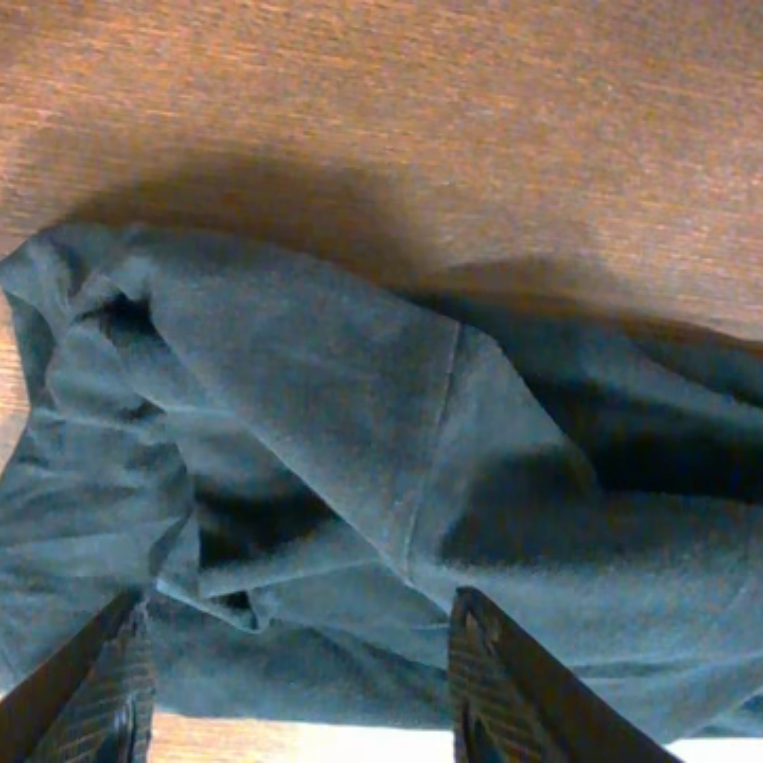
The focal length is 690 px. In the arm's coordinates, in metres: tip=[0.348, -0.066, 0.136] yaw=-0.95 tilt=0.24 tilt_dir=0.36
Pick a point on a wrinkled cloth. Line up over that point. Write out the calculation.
Wrinkled cloth: pixel (318, 448)
Where the gripper would land: (281, 435)
Gap right in the image ≈ 0.010 m
Gap up in the image ≈ -0.003 m
Image right, in the arm's axes = (cos(yaw), sin(yaw)) = (cos(-0.95), sin(-0.95)) = (0.582, -0.813)
Image up, in the arm's axes = (-sin(yaw), cos(yaw)) = (0.813, 0.582)
Move = gap right * image right + gap up * image up = 0.010 * (0.582, -0.813) + (-0.003) * (0.813, 0.582) = (0.003, -0.010) m
New position = tip + move = (0.348, -0.066) + (0.003, -0.010) = (0.351, -0.076) m
Distance to move = sqrt(0.003^2 + (-0.010)^2) = 0.010 m
Lined up before the move (within 0.02 m)? 0.010 < 0.02, so yes
